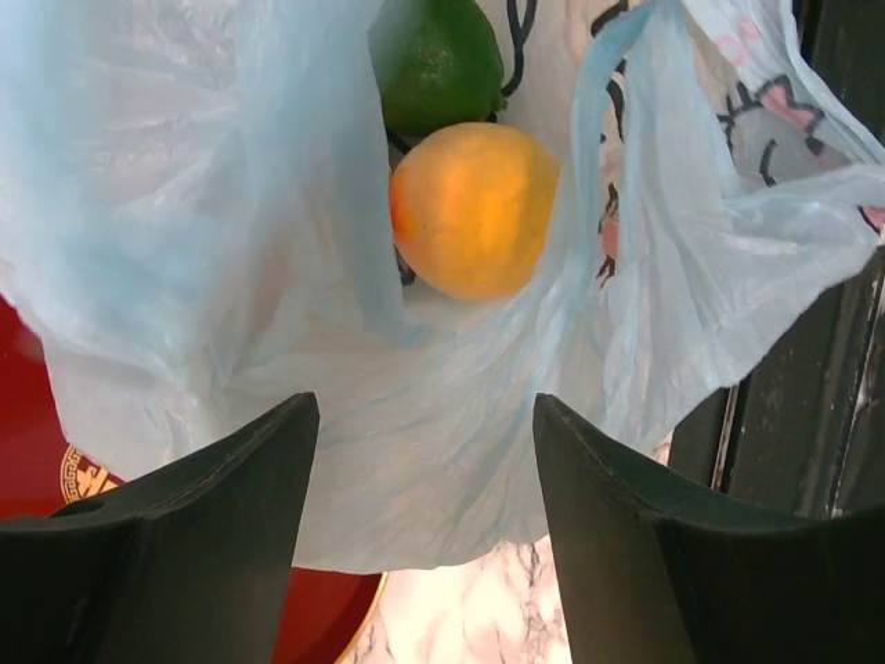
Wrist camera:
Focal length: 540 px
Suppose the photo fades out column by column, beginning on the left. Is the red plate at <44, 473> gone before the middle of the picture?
Yes.
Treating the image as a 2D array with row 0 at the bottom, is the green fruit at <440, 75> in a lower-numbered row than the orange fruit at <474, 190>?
No.
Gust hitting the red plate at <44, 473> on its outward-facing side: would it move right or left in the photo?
Right.
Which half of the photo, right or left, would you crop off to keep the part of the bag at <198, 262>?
Right.
